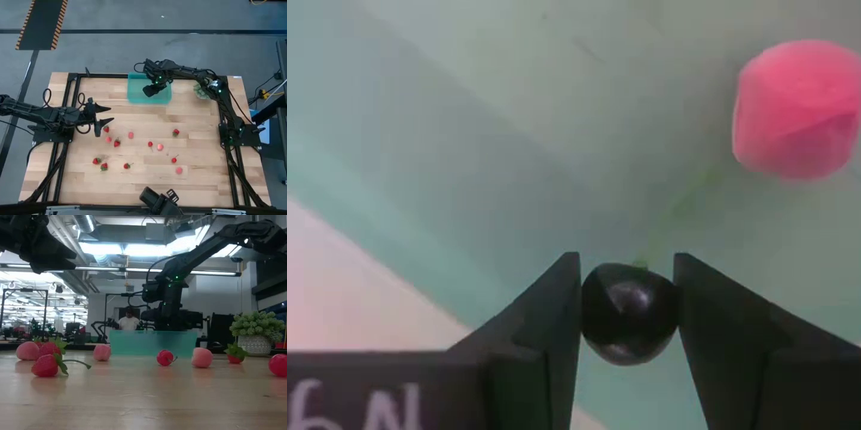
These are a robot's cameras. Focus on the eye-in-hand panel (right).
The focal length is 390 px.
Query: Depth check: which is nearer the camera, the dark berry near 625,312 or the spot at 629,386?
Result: Measured from the camera, the closer of the dark berry near 625,312 and the spot at 629,386 is the dark berry near 625,312.
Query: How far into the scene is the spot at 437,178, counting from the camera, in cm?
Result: In camera coordinates, the spot at 437,178 has a depth of 13.1 cm.
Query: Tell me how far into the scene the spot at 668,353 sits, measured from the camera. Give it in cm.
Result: The spot at 668,353 has a depth from the camera of 13.5 cm.
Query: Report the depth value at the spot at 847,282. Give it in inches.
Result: The camera sees the spot at 847,282 at a depth of 4.6 in.
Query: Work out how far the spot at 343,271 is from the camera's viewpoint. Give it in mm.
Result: The camera sees the spot at 343,271 at a depth of 149 mm.
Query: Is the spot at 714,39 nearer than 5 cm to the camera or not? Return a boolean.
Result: false
